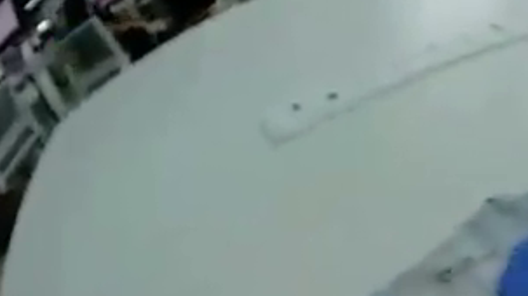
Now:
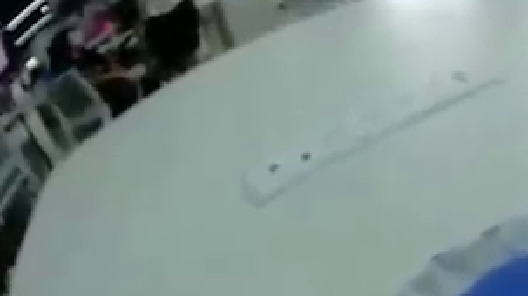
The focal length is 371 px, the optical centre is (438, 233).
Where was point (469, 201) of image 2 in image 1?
[515, 149]
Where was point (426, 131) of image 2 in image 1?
[464, 77]
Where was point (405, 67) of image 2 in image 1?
[438, 16]
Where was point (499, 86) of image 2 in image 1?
out of view
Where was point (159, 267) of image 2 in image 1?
[166, 213]
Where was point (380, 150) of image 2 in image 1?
[416, 93]
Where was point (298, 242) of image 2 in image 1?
[324, 185]
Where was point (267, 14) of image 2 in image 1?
out of view
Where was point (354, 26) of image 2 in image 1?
out of view
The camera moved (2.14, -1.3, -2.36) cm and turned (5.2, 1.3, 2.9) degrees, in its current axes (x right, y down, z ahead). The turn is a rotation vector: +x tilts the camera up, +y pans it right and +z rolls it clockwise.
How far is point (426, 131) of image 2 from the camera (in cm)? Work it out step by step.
Same point in image 1: (464, 77)
Lens distortion: too large to triangulate
Estimated depth ~ 33.6 cm
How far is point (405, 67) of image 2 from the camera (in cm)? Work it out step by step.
Same point in image 1: (438, 16)
Lens distortion: too large to triangulate
Estimated depth ~ 44.4 cm
